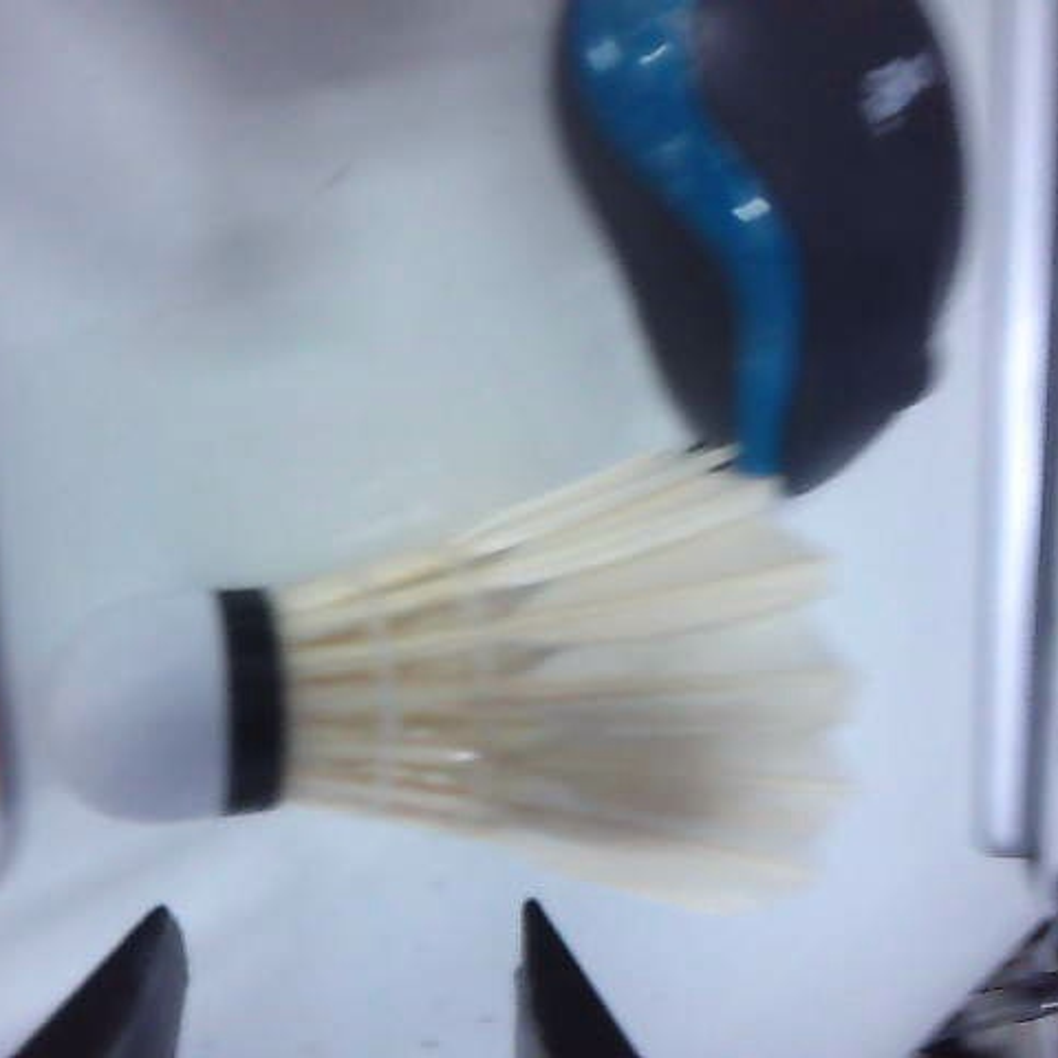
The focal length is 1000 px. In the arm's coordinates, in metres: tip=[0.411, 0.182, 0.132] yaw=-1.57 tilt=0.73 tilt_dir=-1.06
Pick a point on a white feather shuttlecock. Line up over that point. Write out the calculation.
White feather shuttlecock: pixel (430, 671)
Spot straight below the gripper: (171, 743)
Error right in the image ~ 0.034 m
Error up in the image ~ 0.006 m
Image right, in the arm's axes = (cos(yaw), sin(yaw)) = (cos(-1.57), sin(-1.57)) = (0.001, -1.000)
Image up, in the arm's axes = (-sin(yaw), cos(yaw)) = (1.000, 0.001)
Move = error right * image right + error up * image up = 0.034 * (0.001, -1.000) + 0.006 * (1.000, 0.001) = (0.006, -0.034) m
Target = tip + move = (0.411, 0.182) + (0.006, -0.034) = (0.417, 0.148) m
Length of the move = sqrt(0.006**2 + (-0.034)**2) = 0.035 m
Lined up before moving (within 0.02 m)? 0.035 >= 0.02, so no
